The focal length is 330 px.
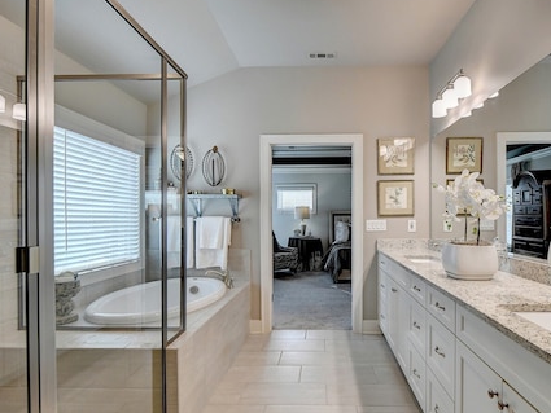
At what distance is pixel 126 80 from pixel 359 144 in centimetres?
217

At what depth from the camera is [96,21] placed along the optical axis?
1743 mm

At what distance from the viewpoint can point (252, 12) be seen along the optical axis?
2543mm

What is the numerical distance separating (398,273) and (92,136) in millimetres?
2341

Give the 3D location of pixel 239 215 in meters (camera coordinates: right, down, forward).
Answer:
(-0.38, 0.10, 3.52)

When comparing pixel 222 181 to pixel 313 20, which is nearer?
pixel 313 20

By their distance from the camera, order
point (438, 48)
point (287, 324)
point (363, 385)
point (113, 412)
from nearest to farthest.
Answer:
point (113, 412)
point (363, 385)
point (438, 48)
point (287, 324)

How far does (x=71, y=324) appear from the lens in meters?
1.66

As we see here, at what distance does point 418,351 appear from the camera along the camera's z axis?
6.36ft

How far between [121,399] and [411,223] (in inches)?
112

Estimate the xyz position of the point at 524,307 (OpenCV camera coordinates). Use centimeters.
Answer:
(100, 40, 125)

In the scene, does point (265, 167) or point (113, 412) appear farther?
point (265, 167)

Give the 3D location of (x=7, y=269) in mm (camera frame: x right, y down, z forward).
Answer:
(-1064, 255, 1353)

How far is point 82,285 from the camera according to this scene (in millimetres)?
1897

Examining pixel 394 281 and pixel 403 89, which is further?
pixel 403 89

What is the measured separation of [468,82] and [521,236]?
4.15ft

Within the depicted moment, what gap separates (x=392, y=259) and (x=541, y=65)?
5.34 ft

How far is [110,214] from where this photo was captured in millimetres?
2210

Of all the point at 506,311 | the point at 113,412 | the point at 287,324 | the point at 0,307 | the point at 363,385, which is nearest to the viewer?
the point at 506,311

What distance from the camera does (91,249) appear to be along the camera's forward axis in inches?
78.6

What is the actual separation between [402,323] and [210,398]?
1.45 metres

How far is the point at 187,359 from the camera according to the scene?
1.87 m

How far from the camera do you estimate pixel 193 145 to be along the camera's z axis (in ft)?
11.6
